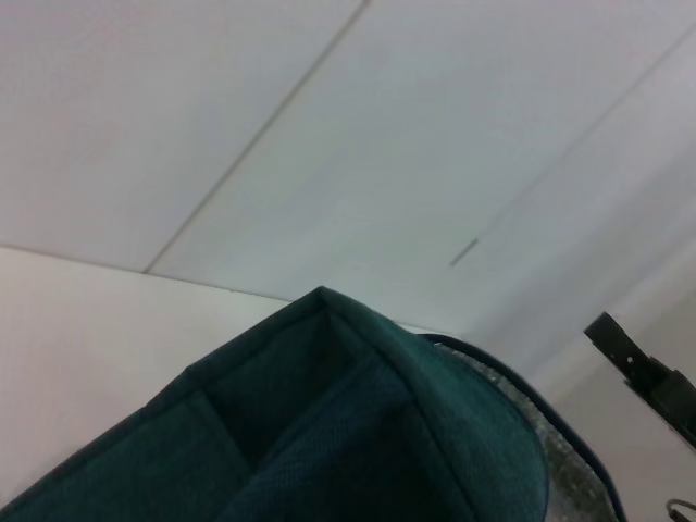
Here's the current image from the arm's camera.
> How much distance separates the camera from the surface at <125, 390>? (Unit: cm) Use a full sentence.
The range from the camera to the surface at <125, 390> is 40.3 cm.
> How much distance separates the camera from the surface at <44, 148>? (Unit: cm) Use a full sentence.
The range from the camera to the surface at <44, 148> is 37.7 cm.
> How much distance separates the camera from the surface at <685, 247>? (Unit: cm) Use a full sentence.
The range from the camera to the surface at <685, 247> is 123.9 cm.
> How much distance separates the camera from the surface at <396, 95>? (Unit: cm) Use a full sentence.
The range from the camera to the surface at <396, 95> is 49.2 cm.
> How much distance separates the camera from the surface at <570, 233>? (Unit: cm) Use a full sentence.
The range from the camera to the surface at <570, 233> is 88.2 cm.
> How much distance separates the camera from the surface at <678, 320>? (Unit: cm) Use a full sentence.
The range from the camera to the surface at <678, 320> is 163.6 cm.
